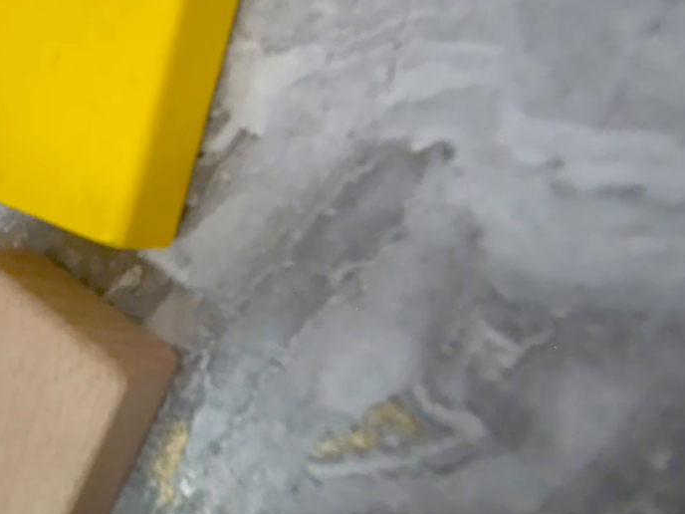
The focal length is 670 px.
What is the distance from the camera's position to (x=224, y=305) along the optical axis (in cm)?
8.6

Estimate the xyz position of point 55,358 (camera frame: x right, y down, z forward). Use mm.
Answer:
(-34, 12, 75)

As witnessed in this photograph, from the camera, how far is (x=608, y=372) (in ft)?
0.253

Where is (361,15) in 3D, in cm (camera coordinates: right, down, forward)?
(0.1, -2.6, 8.1)

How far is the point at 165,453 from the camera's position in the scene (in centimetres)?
8.9

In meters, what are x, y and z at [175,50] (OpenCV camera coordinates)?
(-0.018, -0.021, 0.072)

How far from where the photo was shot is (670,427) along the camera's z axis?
7.6cm

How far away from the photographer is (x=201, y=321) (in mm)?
87

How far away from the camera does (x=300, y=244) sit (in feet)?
0.275

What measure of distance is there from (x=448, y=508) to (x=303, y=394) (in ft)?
0.060

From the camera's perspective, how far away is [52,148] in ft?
0.246

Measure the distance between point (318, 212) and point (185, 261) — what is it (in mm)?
18

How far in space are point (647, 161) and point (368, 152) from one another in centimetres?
2.4

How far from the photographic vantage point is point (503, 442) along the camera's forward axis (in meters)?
0.079

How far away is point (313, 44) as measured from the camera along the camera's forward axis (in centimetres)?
8.3

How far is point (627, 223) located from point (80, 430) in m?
0.059
